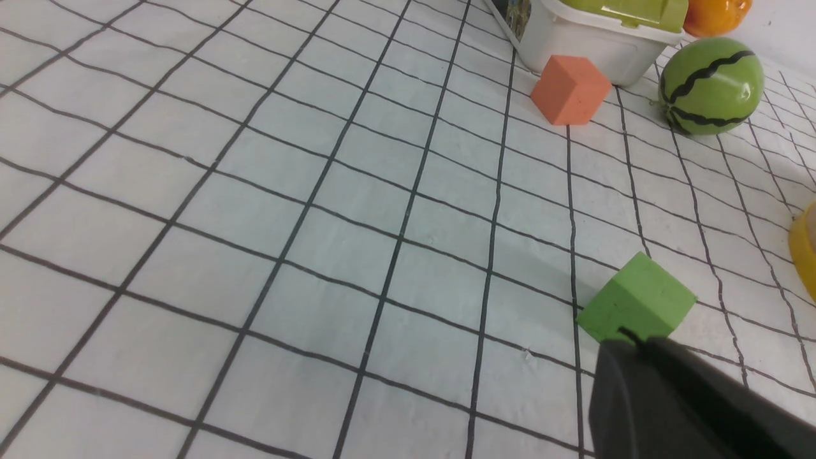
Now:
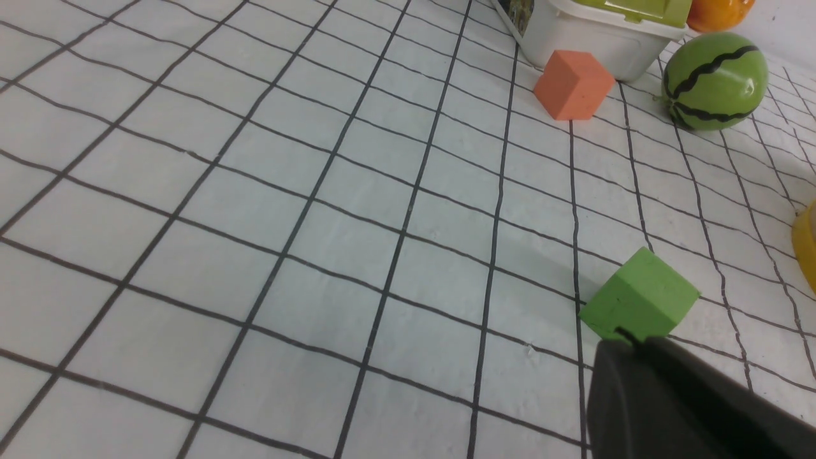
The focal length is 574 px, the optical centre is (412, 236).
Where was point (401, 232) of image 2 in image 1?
[399, 237]
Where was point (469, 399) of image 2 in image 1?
[467, 405]
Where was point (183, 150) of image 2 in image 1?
[181, 155]
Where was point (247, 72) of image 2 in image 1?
[245, 77]
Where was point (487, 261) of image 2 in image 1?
[484, 266]
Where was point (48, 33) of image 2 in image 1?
[45, 39]
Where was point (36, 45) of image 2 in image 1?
[33, 51]
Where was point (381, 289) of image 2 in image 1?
[378, 295]
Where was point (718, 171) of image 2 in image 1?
[714, 175]
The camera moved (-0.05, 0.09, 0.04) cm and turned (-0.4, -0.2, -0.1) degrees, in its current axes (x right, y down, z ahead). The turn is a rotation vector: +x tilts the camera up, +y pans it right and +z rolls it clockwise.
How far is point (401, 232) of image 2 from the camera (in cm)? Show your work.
Match in image 1: (399, 237)
Lens distortion: small
Corrected for the turn = (399, 237) rotated by (0.4, 0.2, 0.1) degrees = (401, 233)
Shift in y = 233 - 232 = 1 px, too small to triangulate
Estimated depth ≈ 29.1 cm
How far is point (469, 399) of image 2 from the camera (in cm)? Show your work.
Match in image 1: (467, 405)
Lens distortion: small
Corrected for the turn = (467, 405) rotated by (0.4, 0.2, 0.1) degrees = (469, 401)
Shift in y = 401 - 399 = 2 px, too small to triangulate
Estimated depth ≈ 23.8 cm
